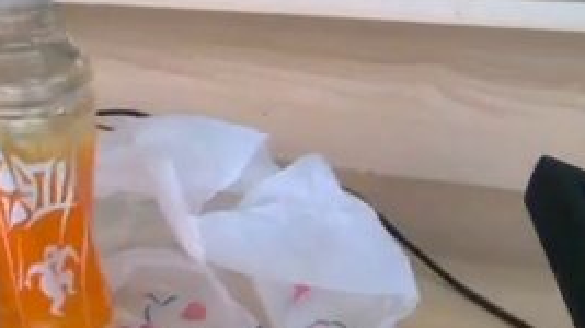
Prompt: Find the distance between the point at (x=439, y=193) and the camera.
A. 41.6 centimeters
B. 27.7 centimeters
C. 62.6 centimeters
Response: C. 62.6 centimeters

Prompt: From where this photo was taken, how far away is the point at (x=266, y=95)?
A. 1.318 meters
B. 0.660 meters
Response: B. 0.660 meters

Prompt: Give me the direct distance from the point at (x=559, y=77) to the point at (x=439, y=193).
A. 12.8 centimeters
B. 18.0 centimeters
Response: A. 12.8 centimeters

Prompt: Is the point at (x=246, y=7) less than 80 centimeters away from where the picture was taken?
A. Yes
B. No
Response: A. Yes

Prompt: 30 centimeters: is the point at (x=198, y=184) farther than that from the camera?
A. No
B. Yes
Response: B. Yes

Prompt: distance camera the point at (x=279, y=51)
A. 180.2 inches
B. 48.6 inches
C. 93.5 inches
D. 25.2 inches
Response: D. 25.2 inches

